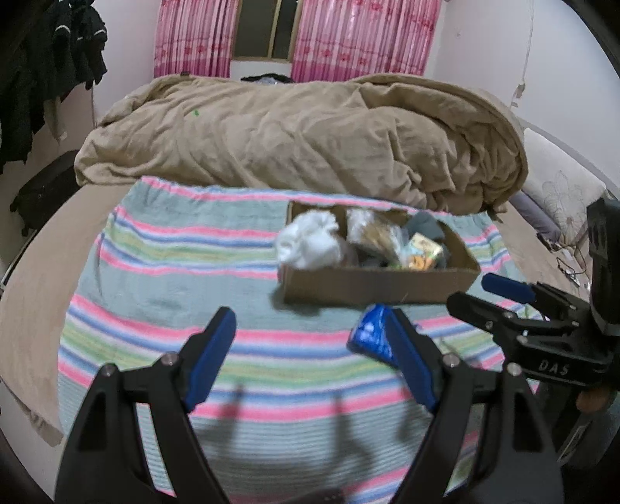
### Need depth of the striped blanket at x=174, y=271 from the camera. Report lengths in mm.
~270 millimetres

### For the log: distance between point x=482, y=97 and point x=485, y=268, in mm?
~378 millimetres

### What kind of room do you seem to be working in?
It looks like a bedroom.

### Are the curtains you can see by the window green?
No, they're pink.

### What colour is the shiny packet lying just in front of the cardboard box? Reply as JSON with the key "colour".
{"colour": "blue"}

